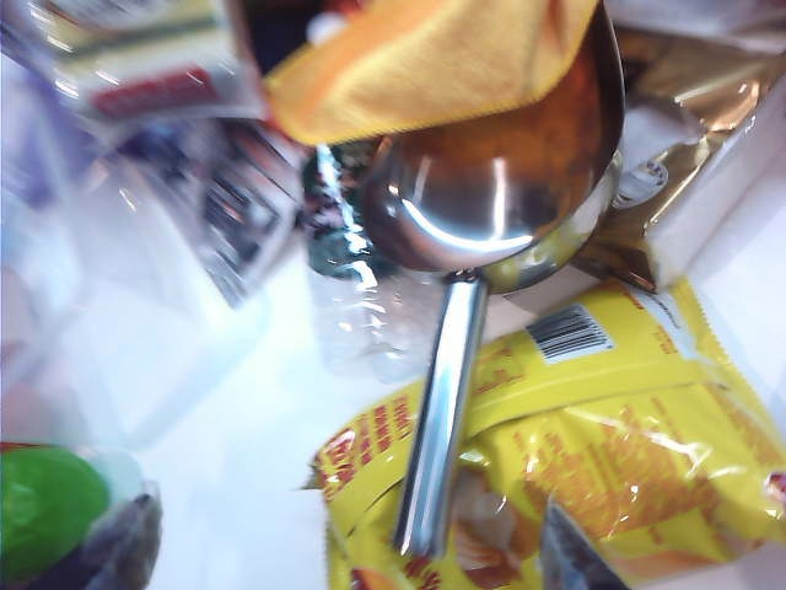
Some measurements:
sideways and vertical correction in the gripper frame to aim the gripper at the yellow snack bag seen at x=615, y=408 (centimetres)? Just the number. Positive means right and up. (8.5, -5.9)
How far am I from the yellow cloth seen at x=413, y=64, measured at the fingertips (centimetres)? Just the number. 19.7
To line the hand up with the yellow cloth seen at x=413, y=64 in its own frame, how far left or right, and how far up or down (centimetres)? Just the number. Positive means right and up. (1.1, 4.0)
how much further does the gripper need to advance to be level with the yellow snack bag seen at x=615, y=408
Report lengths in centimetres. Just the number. 9.0
